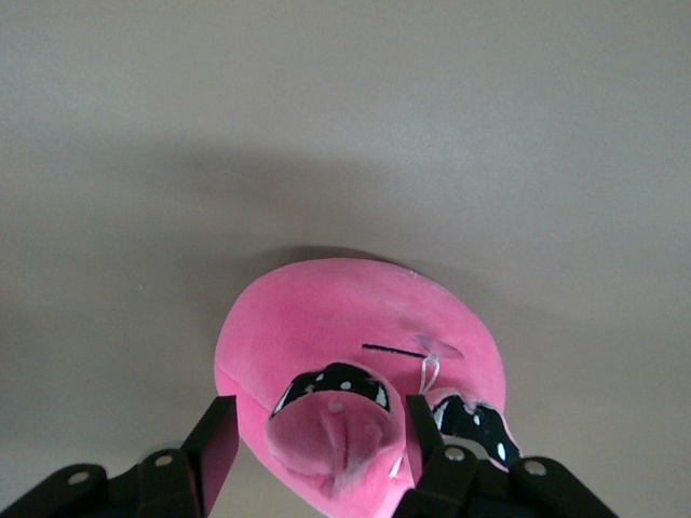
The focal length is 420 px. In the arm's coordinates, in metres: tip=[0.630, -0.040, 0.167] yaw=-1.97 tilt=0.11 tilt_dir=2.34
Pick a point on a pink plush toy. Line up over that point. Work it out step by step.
Pink plush toy: at (327, 342)
Spot straight below the gripper: (320, 412)
Gap right in the picture ≈ 0.000 m
Gap up in the picture ≈ 0.009 m
Picture right, in the arm's axes = (cos(yaw), sin(yaw)) = (cos(-1.97), sin(-1.97)) = (-0.389, -0.921)
Picture up, in the arm's axes = (-sin(yaw), cos(yaw)) = (0.921, -0.389)
Move = gap right × picture right + gap up × picture up = 0.000 × (-0.389, -0.921) + 0.009 × (0.921, -0.389) = (0.008, -0.004) m
Target = tip + move = (0.630, -0.040) + (0.008, -0.004) = (0.638, -0.044) m
Distance to move = √(0.008² + (-0.004)²) = 0.009 m
Lined up before the move (within 0.02 m)? 0.009 < 0.02, so yes
